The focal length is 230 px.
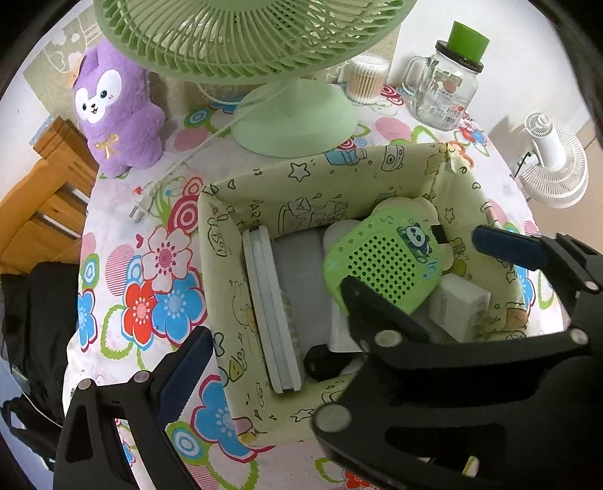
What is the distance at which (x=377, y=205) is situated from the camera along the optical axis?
0.177 m

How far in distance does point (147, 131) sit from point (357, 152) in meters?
0.273

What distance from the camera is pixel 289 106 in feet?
0.795

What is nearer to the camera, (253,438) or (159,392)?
(159,392)

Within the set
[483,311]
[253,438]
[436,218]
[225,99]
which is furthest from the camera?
[225,99]

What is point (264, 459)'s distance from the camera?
0.160 m

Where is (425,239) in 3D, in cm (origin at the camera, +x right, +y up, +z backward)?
(9.2, 1.8, -15.8)

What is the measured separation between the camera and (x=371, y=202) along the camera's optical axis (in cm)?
18.4

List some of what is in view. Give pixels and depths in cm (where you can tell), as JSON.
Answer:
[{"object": "box", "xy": [227, 264], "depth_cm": 13.1}, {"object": "white fan", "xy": [554, 166]}]

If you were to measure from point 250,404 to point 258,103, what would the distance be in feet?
1.041

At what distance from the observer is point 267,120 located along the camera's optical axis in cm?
24.6

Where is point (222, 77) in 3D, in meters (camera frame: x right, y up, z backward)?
(-0.064, 0.145, -0.130)

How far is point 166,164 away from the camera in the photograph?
0.845ft

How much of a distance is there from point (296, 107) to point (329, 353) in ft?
0.920

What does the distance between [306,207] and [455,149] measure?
0.131 meters

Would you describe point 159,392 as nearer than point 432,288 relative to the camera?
Yes

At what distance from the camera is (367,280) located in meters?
0.152

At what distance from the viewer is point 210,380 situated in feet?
0.598
